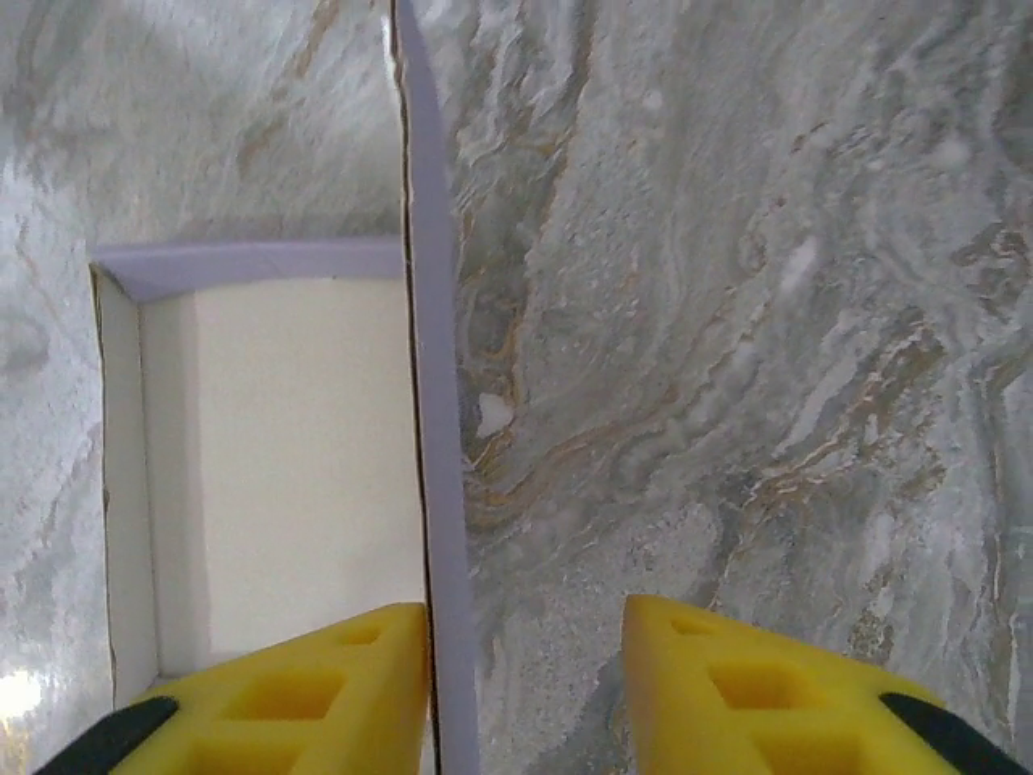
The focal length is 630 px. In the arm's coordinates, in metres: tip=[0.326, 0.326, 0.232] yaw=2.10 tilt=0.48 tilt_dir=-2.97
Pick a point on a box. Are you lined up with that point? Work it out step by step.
Box: at (284, 456)
Where the gripper would land: (443, 466)
Error right in the image ≈ -0.073 m
Error up in the image ≈ 0.007 m
Image right, in the arm's axes = (cos(yaw), sin(yaw)) = (cos(2.10), sin(2.10)) = (-0.505, 0.863)
Image up, in the arm's axes = (-sin(yaw), cos(yaw)) = (-0.863, -0.505)
Move = error right · image right + error up · image up = -0.073 · (-0.505, 0.863) + 0.007 · (-0.863, -0.505) = (0.031, -0.067) m
Goal = tip + move = (0.326, 0.326) + (0.031, -0.067) = (0.357, 0.259) m
Length of the move = √(0.031² + (-0.067)²) = 0.074 m
Lined up (within 0.02 m)? 0.074 ≥ 0.02, so no
